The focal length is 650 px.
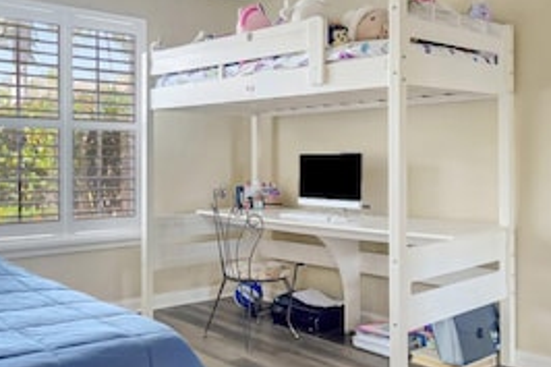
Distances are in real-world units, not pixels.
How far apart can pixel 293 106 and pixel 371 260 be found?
1.16m

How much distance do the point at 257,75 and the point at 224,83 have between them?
0.91 ft

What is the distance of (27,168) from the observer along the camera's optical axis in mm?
4018

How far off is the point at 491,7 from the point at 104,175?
8.76 feet

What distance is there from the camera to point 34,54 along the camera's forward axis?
4.04 metres

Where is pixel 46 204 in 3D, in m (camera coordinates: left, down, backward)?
(1.48, 0.13, -4.10)

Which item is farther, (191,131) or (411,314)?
(191,131)

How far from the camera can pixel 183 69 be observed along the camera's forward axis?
3.90 m

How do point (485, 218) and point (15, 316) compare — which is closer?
point (15, 316)

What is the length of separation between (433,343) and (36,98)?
280 centimetres

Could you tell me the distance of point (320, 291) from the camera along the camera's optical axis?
4.61 metres

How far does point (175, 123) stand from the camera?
15.7ft

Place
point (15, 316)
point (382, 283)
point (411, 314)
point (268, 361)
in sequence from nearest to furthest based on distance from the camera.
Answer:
point (15, 316) → point (411, 314) → point (268, 361) → point (382, 283)

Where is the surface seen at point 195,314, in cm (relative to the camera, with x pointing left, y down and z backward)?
(57, 92, -456)

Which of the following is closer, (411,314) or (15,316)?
(15,316)

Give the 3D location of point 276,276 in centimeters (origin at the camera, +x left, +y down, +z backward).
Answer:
(0, 58, -408)

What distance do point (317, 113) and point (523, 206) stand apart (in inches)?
64.1

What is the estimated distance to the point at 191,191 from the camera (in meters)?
4.89

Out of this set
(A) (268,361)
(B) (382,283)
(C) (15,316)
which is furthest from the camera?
(B) (382,283)

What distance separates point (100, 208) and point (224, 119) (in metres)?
1.26

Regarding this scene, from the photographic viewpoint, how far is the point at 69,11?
164 inches

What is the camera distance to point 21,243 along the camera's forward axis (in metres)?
3.92

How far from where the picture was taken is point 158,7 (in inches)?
183
